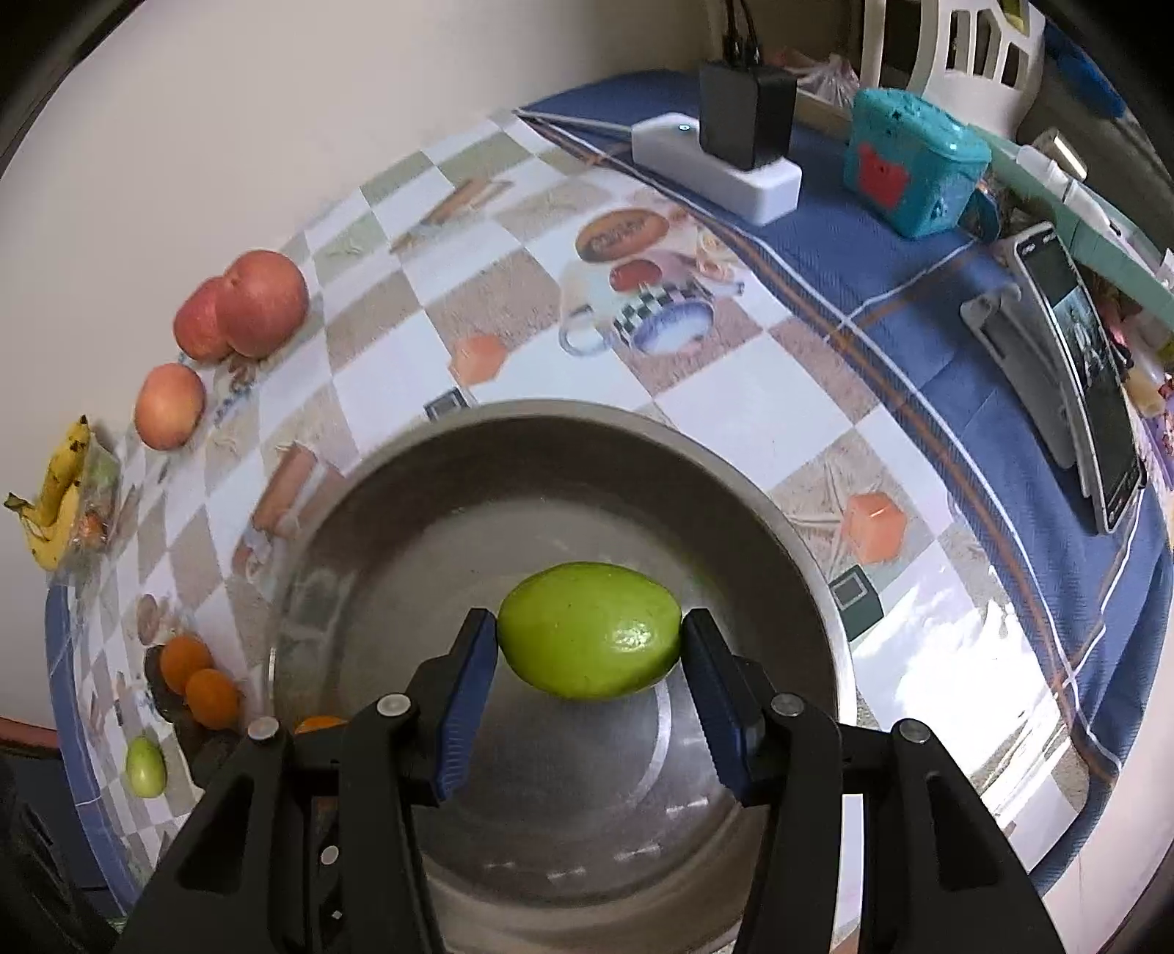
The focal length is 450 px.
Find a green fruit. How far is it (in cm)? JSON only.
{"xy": [580, 630], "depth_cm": 10.7}
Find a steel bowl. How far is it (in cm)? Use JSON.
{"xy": [593, 829], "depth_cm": 14.3}
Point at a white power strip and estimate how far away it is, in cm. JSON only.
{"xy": [666, 144], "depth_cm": 21.5}
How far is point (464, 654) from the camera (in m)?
0.09
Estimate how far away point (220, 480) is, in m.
0.23
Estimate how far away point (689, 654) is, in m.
0.11
